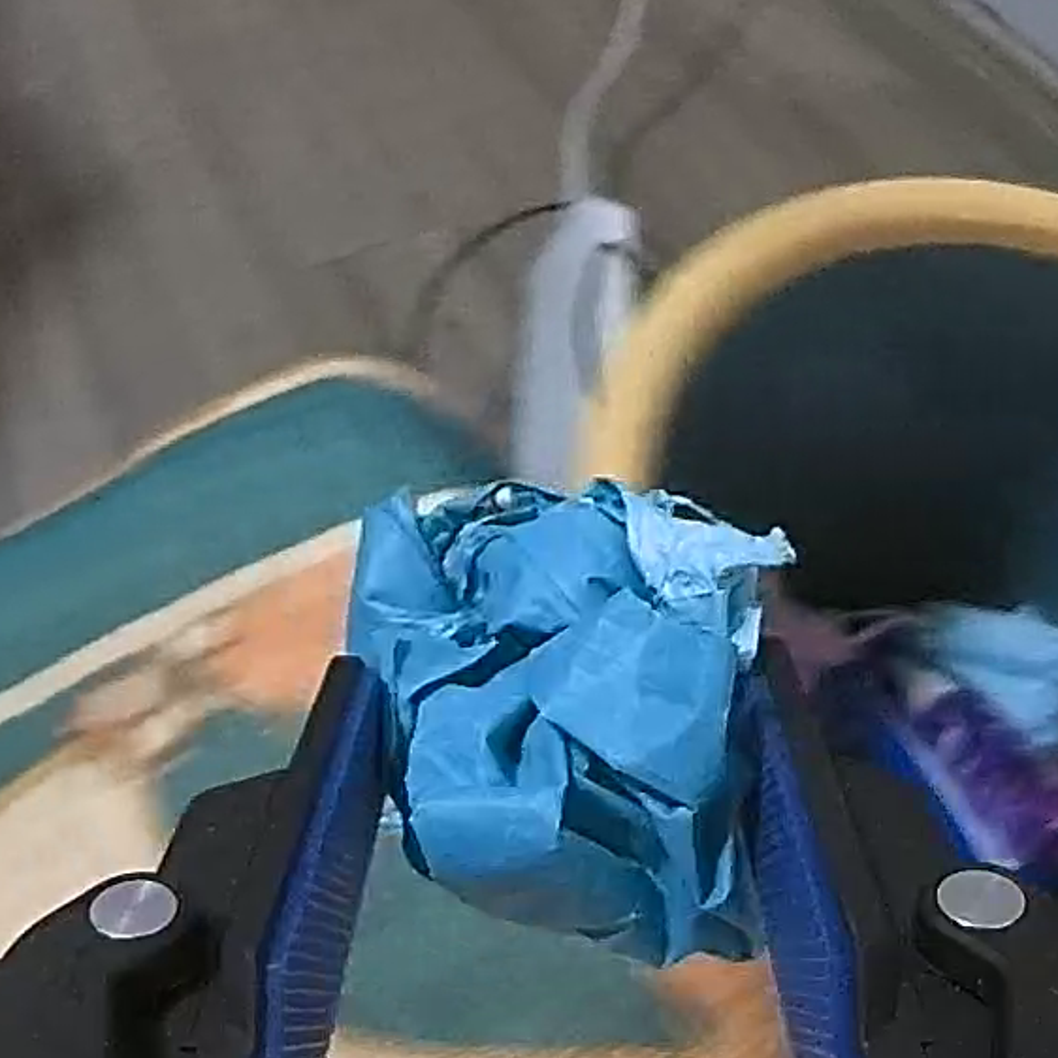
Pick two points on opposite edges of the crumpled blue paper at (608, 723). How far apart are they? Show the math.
Physical size: about 3.7 cm
Opposite edges: (380, 704), (738, 734)
Size in the image = sqrt((738 - 380)^2 + (734 - 704)^2) = 359 px
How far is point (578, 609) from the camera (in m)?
0.122
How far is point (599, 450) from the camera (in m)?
0.280
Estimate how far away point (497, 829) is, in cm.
10.2
